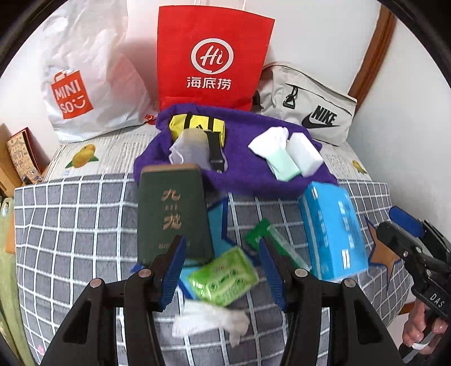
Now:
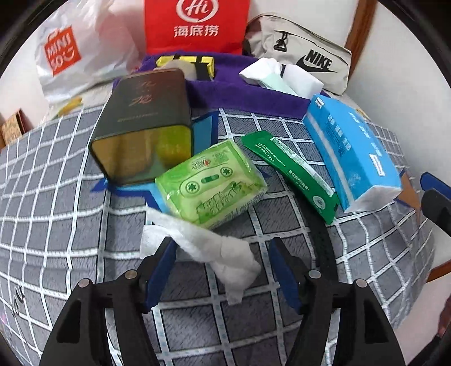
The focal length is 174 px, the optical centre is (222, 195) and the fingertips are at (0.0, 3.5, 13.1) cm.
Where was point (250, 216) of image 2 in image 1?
[246, 296]
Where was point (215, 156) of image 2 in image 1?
[227, 261]
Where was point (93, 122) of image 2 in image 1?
[116, 198]
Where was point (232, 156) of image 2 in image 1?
[238, 260]
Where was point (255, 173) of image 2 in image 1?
[253, 272]
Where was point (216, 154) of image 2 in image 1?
[228, 260]
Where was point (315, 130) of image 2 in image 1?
[306, 215]
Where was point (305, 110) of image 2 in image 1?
[301, 192]
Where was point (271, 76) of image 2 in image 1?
[277, 153]
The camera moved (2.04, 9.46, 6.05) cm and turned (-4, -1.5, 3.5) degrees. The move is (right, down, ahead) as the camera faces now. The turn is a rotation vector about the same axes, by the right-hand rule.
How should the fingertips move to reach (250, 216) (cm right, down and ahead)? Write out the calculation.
In image 1: (246, 296)
Lens distortion: too large to triangulate
Depth ≈ 13.9 cm
Right of the camera = (x − centre x) × depth ÷ focal length = (250 − 222) × 13.9 ÷ 174 = 2.2 cm
Down from the camera = (y − centre y) × depth ÷ focal length = (216 − 195) × 13.9 ÷ 174 = 1.7 cm
Offset = (right, down, depth) − fingertips = (2.2, 1.7, 13.9) − (0.0, 3.5, 13.1) = (2.2, -1.8, 0.8) cm
Between the fingers? maybe
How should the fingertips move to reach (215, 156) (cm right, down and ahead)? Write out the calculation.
In image 1: (227, 261)
Lens distortion: too large to triangulate
Depth ≈ 13.6 cm
Right of the camera ≈ -0.6 cm
Down from the camera ≈ -3.2 cm
Offset = (right, down, depth) − fingertips = (-0.6, -3.2, 13.6) − (0.0, 3.5, 13.1) = (-0.6, -6.7, 0.5) cm
Between the fingers? no
